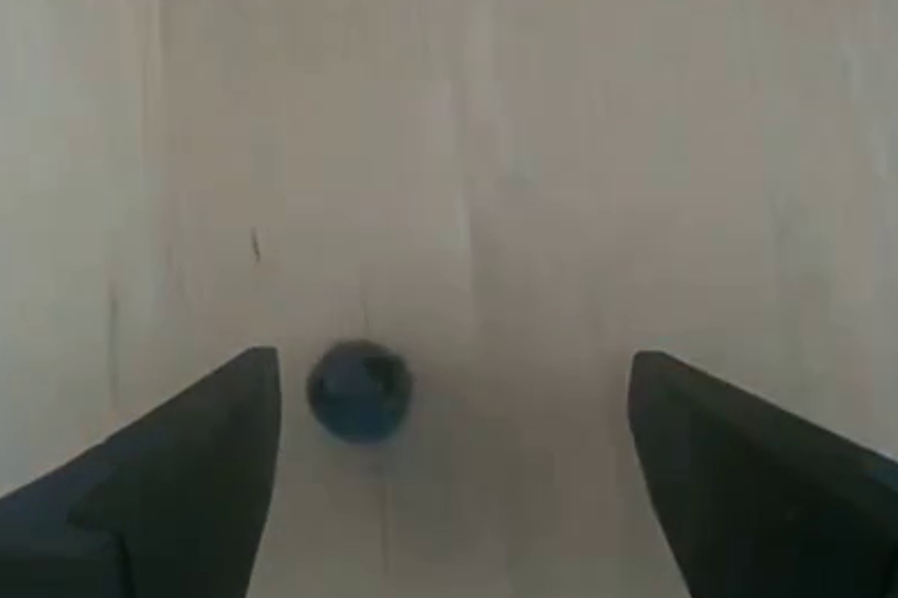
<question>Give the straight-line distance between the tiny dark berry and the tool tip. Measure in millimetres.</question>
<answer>17mm</answer>
